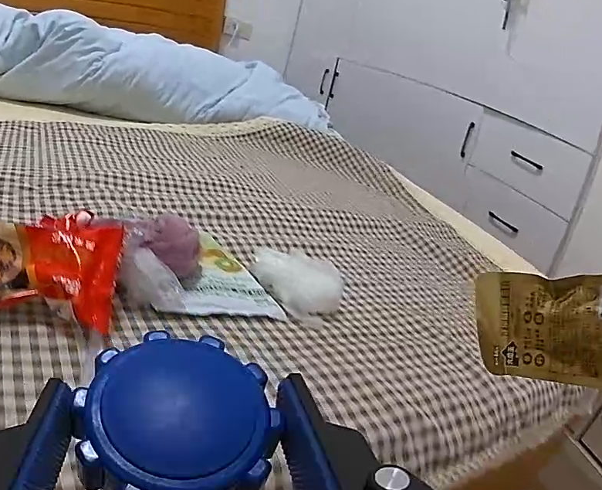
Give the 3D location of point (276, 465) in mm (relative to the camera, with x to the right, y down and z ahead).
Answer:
(-9, 131, 264)

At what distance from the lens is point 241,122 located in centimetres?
107.6

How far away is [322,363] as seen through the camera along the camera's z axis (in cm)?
37.6

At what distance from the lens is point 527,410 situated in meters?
0.433

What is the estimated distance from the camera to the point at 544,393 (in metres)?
0.466

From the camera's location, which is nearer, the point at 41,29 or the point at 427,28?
the point at 41,29

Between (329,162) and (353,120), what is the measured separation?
1.063 meters

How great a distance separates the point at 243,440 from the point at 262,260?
1.265ft

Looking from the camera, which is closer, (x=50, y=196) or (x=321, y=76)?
(x=50, y=196)

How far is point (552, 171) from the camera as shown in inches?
50.43

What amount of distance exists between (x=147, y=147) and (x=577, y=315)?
2.449 feet

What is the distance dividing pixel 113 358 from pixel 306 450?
53 mm

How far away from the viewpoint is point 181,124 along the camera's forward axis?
1018mm

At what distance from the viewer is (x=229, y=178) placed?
753 mm

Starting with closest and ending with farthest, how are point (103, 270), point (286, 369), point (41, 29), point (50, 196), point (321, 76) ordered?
1. point (103, 270)
2. point (286, 369)
3. point (50, 196)
4. point (41, 29)
5. point (321, 76)

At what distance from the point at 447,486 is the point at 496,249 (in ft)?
2.079

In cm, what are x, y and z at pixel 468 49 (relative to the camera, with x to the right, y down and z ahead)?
(62.0, -66.4, 149.1)

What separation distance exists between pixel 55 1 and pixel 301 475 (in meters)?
2.133

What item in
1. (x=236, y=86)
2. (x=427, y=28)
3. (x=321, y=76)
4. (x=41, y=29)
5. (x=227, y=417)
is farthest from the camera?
(x=321, y=76)

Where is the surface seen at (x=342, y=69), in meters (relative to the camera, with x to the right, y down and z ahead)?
(0.221, -0.794, 2.082)

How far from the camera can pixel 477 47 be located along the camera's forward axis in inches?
57.46

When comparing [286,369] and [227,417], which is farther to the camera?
[286,369]

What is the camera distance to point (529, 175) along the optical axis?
1.351m
